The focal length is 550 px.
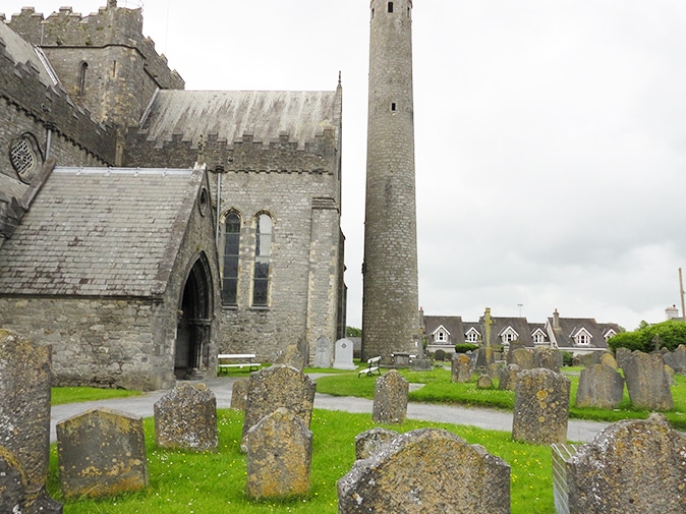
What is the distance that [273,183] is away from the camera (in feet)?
75.8

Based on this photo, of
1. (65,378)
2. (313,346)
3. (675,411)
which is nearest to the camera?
(675,411)

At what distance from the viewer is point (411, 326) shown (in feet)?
85.3

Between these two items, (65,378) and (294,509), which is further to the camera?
(65,378)

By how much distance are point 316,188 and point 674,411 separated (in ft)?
51.9

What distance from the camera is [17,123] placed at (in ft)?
56.6

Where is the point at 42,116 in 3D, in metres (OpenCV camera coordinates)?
(-9.67, -4.51, 18.26)

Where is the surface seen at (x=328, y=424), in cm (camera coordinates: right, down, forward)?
(-23, 267, 868)

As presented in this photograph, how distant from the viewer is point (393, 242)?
26.3 m

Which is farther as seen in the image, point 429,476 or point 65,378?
point 65,378

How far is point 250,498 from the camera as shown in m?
5.14

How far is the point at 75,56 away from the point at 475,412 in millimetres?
23305

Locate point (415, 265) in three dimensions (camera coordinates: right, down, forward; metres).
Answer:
(3.55, 0.40, 26.54)

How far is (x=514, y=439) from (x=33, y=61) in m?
23.8

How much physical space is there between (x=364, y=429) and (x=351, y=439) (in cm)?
70

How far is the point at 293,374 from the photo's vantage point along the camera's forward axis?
23.7ft

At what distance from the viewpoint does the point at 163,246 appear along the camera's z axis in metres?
13.6

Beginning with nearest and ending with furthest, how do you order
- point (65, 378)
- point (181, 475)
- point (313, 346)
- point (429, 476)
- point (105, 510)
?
point (429, 476), point (105, 510), point (181, 475), point (65, 378), point (313, 346)

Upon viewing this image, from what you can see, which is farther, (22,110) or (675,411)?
(22,110)

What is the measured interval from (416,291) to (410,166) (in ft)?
20.2

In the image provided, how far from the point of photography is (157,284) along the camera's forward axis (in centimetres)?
1274

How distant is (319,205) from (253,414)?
1598 centimetres

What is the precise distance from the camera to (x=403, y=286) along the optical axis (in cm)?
2613
